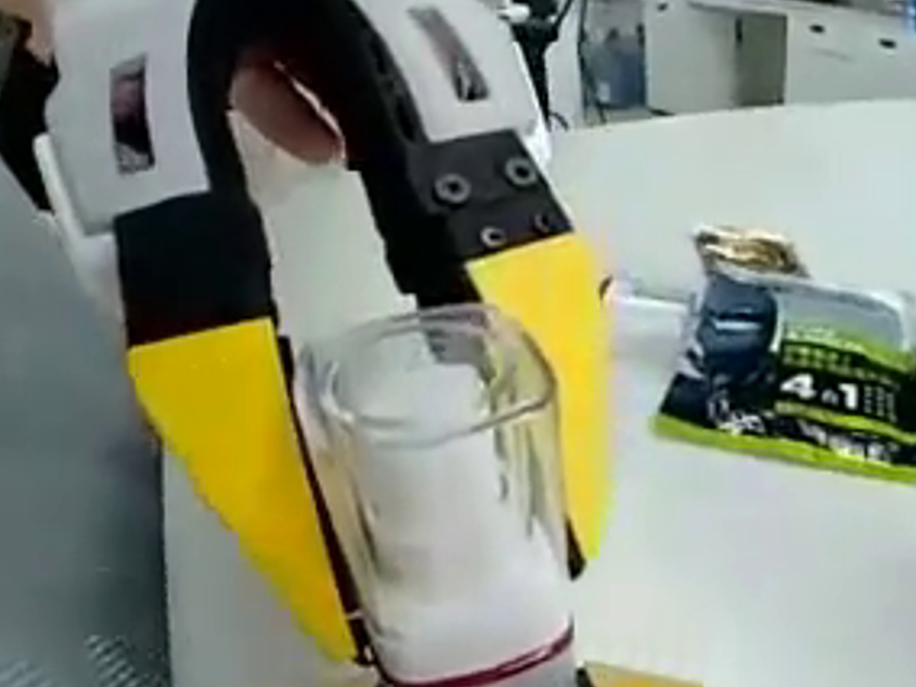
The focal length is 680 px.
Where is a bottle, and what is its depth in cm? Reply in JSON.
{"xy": [443, 507], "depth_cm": 7.4}
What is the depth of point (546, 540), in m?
0.083
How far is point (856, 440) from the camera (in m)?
0.237
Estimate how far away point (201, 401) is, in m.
0.081
